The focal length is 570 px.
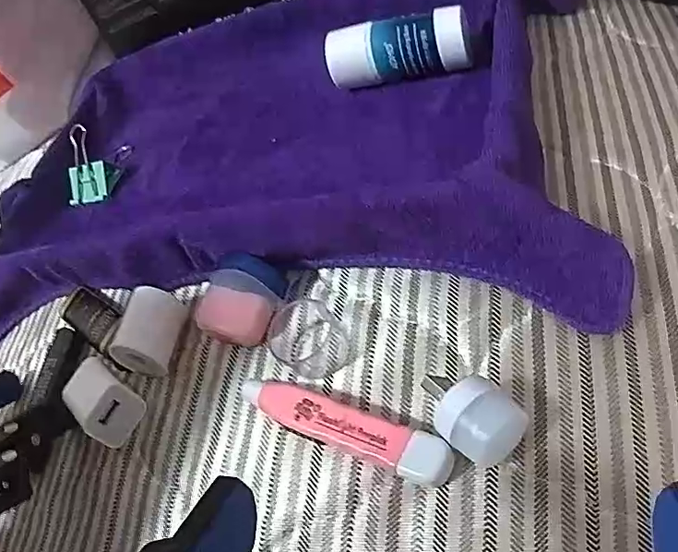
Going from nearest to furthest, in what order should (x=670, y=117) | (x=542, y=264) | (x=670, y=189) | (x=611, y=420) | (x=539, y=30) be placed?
1. (x=611, y=420)
2. (x=542, y=264)
3. (x=670, y=189)
4. (x=670, y=117)
5. (x=539, y=30)

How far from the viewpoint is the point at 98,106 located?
41.3 centimetres

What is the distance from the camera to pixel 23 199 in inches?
13.97

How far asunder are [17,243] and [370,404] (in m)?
0.28

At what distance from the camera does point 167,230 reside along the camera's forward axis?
0.25 metres

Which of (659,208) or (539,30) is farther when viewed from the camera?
(539,30)

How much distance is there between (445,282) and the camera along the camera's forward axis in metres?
0.22

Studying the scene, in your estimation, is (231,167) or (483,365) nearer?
(483,365)

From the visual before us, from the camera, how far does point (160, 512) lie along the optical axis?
0.691 feet

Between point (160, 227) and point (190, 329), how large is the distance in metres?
0.05

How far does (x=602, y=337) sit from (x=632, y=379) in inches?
0.76

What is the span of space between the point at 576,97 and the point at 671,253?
0.11 meters

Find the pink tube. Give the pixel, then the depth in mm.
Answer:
(343,431), 187 mm

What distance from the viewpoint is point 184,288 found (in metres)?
0.28

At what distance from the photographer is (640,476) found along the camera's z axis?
14.8 cm

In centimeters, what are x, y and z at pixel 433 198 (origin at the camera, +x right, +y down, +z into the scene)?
(3.3, -2.7, 19.7)

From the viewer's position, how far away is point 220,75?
15.50 inches

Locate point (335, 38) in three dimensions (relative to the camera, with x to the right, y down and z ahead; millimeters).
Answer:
(-7, -130, 294)
